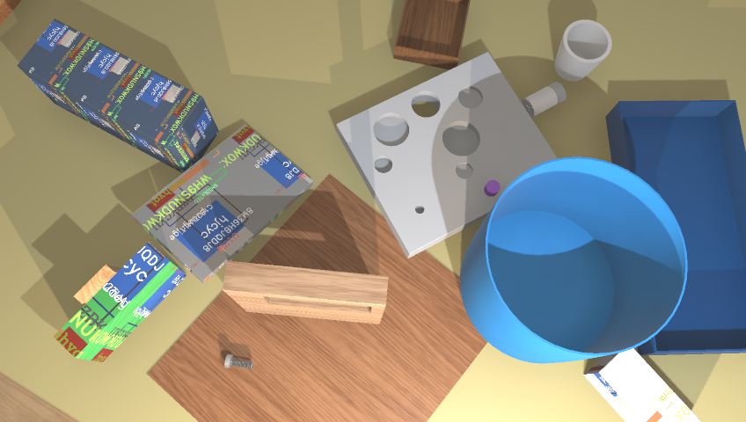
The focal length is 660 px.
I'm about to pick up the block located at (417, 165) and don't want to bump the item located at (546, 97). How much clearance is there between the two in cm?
1.0 cm.
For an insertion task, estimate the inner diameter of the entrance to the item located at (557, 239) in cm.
18.8 cm.
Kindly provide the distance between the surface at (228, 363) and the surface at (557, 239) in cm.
41.4 cm.
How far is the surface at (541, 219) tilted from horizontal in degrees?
0°.
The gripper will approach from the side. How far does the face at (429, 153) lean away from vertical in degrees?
90°.
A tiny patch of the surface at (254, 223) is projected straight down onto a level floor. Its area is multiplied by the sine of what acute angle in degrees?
76°.
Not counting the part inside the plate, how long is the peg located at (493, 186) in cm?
1.4 cm.
